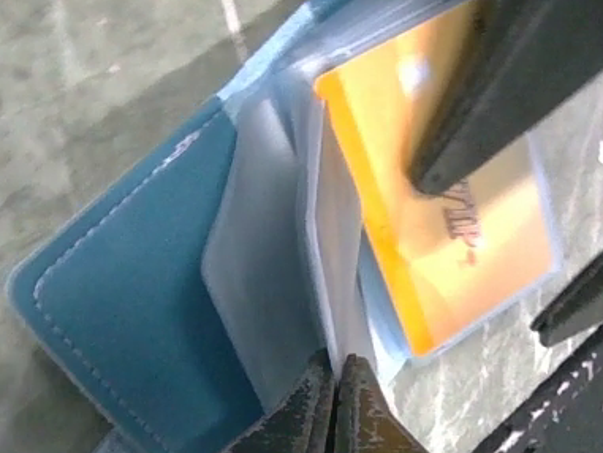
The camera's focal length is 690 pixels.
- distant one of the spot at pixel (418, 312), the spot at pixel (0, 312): The spot at pixel (418, 312).
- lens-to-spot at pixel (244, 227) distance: 15.2 centimetres.
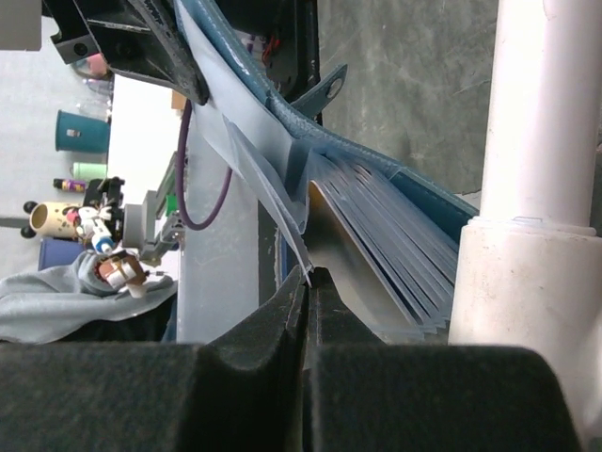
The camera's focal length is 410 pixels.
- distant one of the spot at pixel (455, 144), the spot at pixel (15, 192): The spot at pixel (15, 192).
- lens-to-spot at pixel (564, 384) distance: 8.4 centimetres.
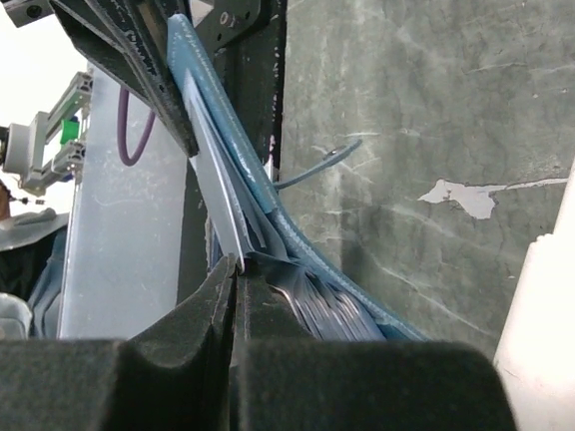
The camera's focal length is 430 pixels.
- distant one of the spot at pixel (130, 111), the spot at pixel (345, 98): The spot at pixel (130, 111).
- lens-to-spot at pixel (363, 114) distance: 23.3 centimetres.
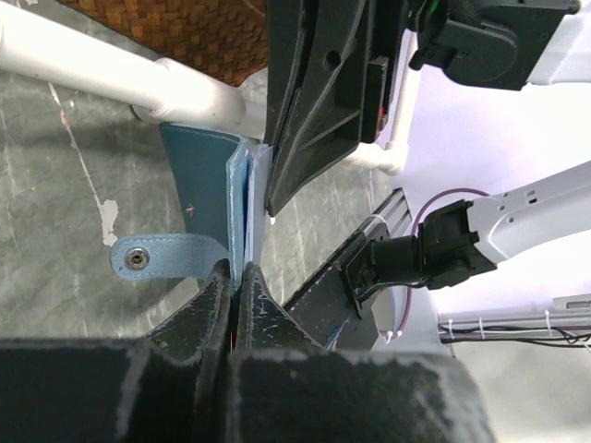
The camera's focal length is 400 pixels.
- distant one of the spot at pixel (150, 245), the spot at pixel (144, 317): The spot at pixel (144, 317).
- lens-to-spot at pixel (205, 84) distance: 22.9 centimetres.
